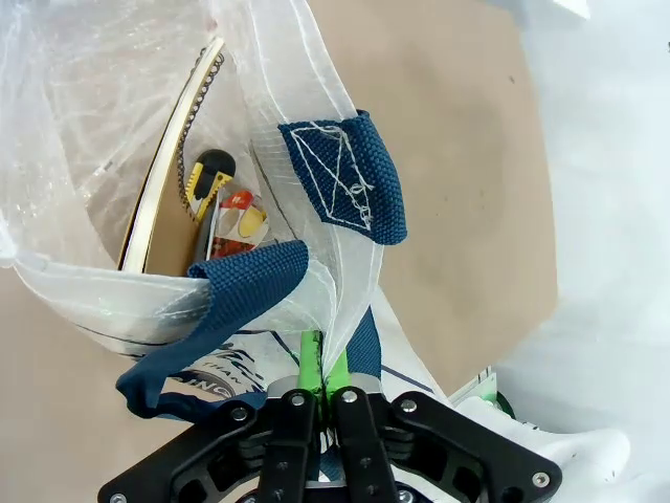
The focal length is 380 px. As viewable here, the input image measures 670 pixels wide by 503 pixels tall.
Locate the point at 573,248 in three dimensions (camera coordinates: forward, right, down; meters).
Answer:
(0.713, 0.498, -0.048)

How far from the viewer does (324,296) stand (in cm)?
13.6

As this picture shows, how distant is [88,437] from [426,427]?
34.7 centimetres

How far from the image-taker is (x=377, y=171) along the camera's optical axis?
0.107 meters

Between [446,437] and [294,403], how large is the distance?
0.143 ft

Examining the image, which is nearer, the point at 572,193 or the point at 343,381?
the point at 343,381

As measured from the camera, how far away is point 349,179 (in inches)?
4.43

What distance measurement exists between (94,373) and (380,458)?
0.312 metres

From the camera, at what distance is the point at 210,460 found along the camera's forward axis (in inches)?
3.44

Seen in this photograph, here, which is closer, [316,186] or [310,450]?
[310,450]

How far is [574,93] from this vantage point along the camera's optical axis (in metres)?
0.610

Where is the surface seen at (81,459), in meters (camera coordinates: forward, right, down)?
(0.277, -0.258, 0.186)

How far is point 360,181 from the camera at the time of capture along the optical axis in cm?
11.1

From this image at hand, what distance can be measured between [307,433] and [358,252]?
6.2 centimetres

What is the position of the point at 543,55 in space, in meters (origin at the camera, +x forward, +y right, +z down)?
(0.596, 0.403, -0.432)

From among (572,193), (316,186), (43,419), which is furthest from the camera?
(572,193)

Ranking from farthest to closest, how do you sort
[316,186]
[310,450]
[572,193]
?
[572,193]
[316,186]
[310,450]

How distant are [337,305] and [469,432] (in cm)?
6.5

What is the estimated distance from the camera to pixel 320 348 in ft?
0.439

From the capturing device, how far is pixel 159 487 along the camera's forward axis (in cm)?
7.2

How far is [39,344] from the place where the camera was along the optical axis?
0.256 m

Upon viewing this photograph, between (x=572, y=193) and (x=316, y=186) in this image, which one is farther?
(x=572, y=193)
